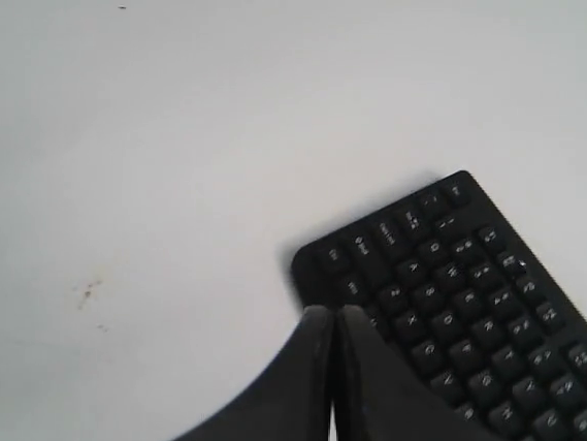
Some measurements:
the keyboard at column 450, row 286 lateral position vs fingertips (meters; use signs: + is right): 0.075
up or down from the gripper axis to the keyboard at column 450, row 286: down
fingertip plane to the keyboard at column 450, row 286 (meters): 0.175
